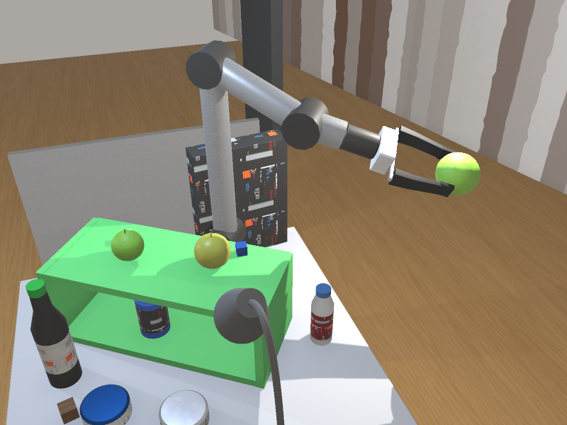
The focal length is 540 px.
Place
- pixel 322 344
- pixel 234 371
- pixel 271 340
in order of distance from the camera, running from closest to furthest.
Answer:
pixel 271 340, pixel 234 371, pixel 322 344

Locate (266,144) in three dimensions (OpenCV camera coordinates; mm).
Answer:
(-38, -154, 1218)

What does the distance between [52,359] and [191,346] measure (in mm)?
254

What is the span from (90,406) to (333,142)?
628mm

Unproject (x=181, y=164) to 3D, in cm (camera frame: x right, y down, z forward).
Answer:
(-31.0, -14.5, 163.2)

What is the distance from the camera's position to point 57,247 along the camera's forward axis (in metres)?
1.643

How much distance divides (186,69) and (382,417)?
0.720m

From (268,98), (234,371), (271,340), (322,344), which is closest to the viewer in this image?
(271,340)

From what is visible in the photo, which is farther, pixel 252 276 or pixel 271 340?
pixel 252 276

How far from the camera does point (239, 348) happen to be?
1.073m

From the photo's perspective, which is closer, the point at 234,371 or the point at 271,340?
the point at 271,340

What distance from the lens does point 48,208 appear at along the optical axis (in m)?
1.568

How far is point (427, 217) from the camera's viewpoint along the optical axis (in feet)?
9.288

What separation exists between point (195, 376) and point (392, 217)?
1.963 metres

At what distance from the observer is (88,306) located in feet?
3.859

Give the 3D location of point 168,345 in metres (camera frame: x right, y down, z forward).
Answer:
(-0.231, 0.266, 1.082)

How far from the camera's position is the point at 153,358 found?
106.1 centimetres

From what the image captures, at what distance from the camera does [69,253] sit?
107.3cm

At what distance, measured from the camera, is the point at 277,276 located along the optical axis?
1011 mm

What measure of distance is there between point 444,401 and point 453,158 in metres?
1.213

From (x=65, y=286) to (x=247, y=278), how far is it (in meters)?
0.386

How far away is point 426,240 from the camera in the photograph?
2.659 meters
